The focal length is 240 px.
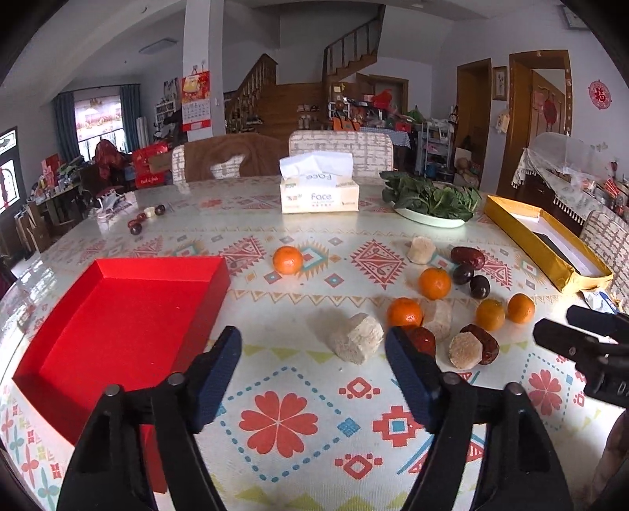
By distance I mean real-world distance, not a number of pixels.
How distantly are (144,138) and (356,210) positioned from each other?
23.288 ft

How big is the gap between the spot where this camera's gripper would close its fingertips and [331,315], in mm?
101

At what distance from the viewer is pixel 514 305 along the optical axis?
0.194 meters

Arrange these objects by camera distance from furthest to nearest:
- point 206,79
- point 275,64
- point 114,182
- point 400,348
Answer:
point 275,64, point 114,182, point 206,79, point 400,348

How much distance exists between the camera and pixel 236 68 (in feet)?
11.693

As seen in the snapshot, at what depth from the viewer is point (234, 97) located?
2654 millimetres

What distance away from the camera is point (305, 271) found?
288 mm

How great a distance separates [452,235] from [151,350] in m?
0.453

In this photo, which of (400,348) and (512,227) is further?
(512,227)

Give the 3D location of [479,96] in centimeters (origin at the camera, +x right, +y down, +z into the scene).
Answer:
(232.2, -237.4, 216.5)

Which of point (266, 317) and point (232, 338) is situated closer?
point (232, 338)

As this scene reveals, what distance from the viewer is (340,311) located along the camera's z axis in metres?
0.234

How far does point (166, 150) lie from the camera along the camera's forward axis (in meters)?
2.166

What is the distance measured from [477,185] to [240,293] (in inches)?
134.79

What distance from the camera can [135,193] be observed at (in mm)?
685

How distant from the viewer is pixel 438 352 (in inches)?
7.30

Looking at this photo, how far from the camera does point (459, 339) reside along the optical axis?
0.541ft

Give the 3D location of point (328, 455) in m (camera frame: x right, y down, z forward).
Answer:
(0.010, 0.124, 0.122)

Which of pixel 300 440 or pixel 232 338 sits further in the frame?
pixel 300 440

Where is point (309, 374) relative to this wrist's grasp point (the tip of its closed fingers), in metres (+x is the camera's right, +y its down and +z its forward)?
(-0.003, 0.051, 0.047)

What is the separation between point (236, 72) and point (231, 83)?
271 millimetres

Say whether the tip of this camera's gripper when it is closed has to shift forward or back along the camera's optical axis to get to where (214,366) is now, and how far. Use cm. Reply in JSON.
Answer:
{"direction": "back", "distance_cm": 5.5}

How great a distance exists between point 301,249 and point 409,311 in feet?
0.581

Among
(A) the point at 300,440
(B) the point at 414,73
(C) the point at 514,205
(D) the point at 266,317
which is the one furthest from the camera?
(B) the point at 414,73

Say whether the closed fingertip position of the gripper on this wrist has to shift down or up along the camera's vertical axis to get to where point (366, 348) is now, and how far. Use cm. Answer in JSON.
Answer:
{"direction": "down", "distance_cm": 2.5}

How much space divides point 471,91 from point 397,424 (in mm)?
4174

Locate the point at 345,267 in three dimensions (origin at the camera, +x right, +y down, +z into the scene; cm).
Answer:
(3.9, 0.3, 29.6)
